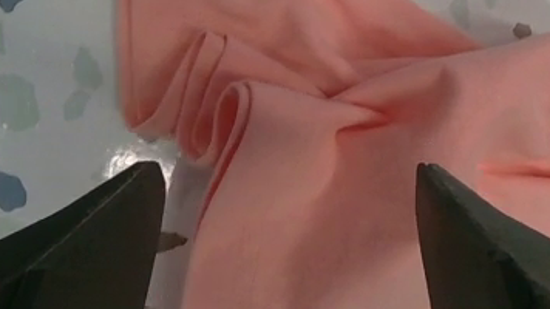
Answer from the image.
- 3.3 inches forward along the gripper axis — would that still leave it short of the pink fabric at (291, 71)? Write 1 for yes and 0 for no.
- 0
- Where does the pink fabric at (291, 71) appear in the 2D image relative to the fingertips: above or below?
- above
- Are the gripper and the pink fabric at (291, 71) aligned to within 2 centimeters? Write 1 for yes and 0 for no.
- 0
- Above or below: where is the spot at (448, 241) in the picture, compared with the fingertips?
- below
